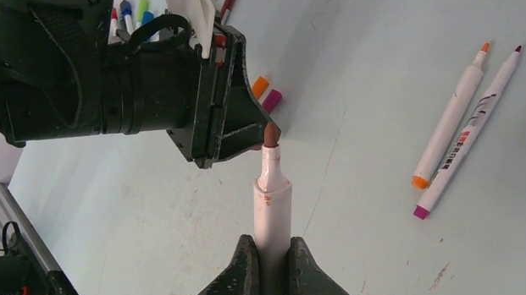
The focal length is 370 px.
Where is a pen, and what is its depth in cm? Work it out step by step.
Location: (492, 94)
Endpoints: (418, 218), (521, 46)
Span in pixels = sqrt((521 - 418)^2 + (218 - 46)^2) = 200 px
Real span ≈ 13.4 cm
Depth = focal length * real span / span in pixels = 370 * 13.4 / 200 = 24.8 cm
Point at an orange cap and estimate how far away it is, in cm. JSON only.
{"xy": [420, 183], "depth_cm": 26.1}
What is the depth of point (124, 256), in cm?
46.3
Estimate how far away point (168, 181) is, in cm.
44.0
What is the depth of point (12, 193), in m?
0.727
